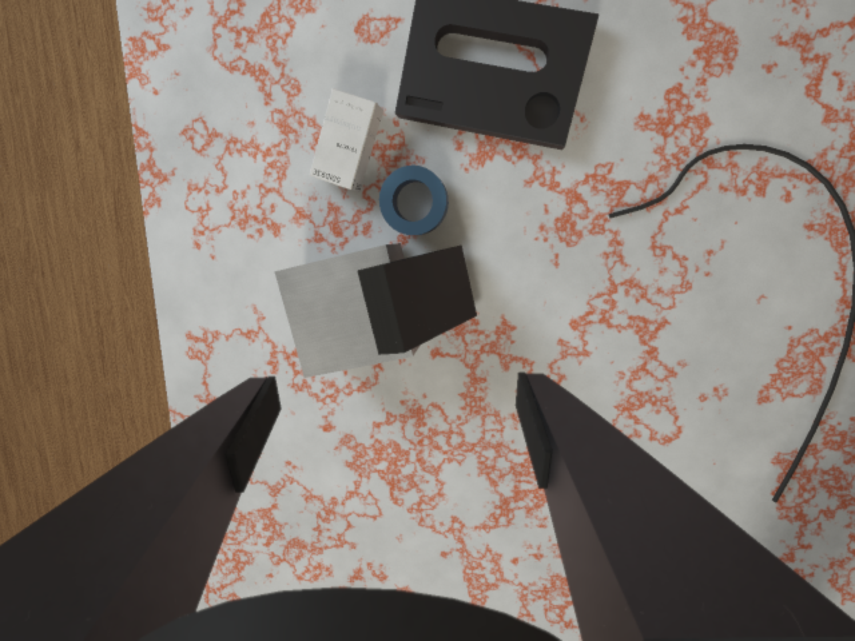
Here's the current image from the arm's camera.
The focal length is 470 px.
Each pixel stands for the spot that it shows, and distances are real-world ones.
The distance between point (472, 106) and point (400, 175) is 7.4 cm.
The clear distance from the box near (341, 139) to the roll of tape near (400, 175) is 2.1 cm.
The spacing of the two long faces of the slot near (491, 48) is 2.2 cm.
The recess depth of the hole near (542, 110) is 1.0 cm.
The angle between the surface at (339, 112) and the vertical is 90 degrees.
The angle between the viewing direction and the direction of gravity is 13 degrees.
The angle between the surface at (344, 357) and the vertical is 90 degrees.
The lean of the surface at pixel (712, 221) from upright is 90 degrees.
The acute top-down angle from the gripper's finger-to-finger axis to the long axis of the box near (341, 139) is 70 degrees.
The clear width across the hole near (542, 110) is 2.6 cm.
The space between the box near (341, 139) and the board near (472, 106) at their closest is 1.3 cm.
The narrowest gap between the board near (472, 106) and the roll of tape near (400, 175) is 3.4 cm.
